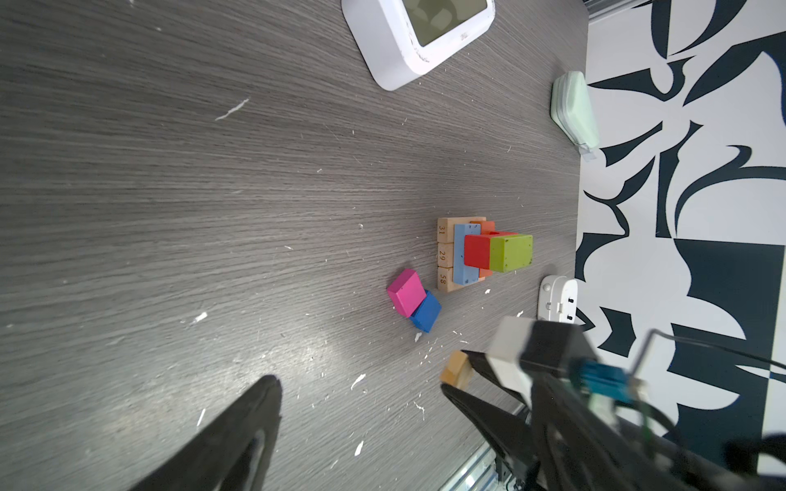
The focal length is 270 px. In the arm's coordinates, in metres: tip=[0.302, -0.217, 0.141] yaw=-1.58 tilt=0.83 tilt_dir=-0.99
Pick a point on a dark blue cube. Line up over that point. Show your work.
Dark blue cube: at (424, 316)
Where the gripper would land: (273, 308)
Gap right in the image ≈ 0.136 m
Gap up in the image ≈ -0.032 m
Image right, in the arm's axes = (cos(yaw), sin(yaw)) = (cos(-1.58), sin(-1.58)) = (-0.009, -1.000)
Image up, in the arm's axes = (-sin(yaw), cos(yaw)) = (1.000, -0.009)
Move = gap right · image right + gap up · image up = 0.136 · (-0.009, -1.000) + (-0.032) · (1.000, -0.009) = (-0.033, -0.136) m
Goal = tip + move = (0.302, -0.217) + (-0.033, -0.136) = (0.269, -0.353) m
Distance to move = √((-0.033)² + (-0.136)²) = 0.140 m
Lined up already (within 0.02 m)? 0.140 ≥ 0.02, so no
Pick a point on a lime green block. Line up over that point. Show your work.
Lime green block: at (511, 248)
Where the gripper would land: (273, 308)
Gap right in the image ≈ 0.191 m
Gap up in the image ≈ 0.031 m
Image right, in the arm's axes = (cos(yaw), sin(yaw)) = (cos(-1.58), sin(-1.58)) = (-0.009, -1.000)
Image up, in the arm's axes = (-sin(yaw), cos(yaw)) = (1.000, -0.009)
Move = gap right · image right + gap up · image up = 0.191 · (-0.009, -1.000) + 0.031 · (1.000, -0.009) = (0.029, -0.191) m
Goal = tip + move = (0.302, -0.217) + (0.029, -0.191) = (0.331, -0.408) m
Distance to move = √(0.029² + (-0.191)²) = 0.193 m
Lined up already (within 0.02 m)? 0.193 ≥ 0.02, so no
